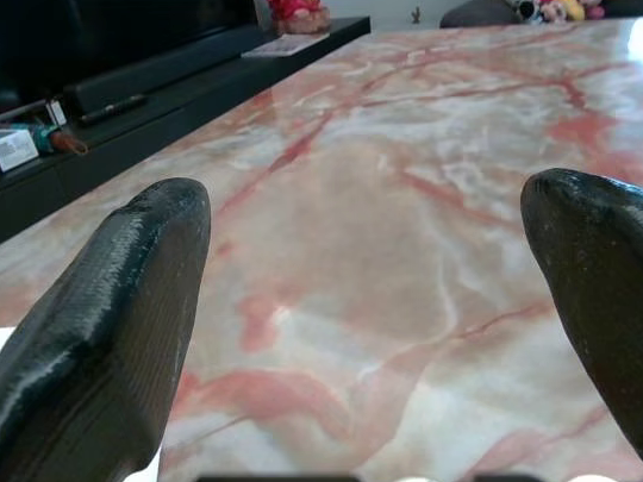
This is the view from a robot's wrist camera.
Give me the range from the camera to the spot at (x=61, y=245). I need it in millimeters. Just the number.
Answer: 327
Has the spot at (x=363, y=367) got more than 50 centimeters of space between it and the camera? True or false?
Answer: False
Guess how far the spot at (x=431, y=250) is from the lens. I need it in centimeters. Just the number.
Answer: 25.7
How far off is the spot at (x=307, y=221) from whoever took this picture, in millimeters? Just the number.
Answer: 299
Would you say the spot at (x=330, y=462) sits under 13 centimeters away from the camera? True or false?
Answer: False
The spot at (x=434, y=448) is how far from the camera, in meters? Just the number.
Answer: 0.165
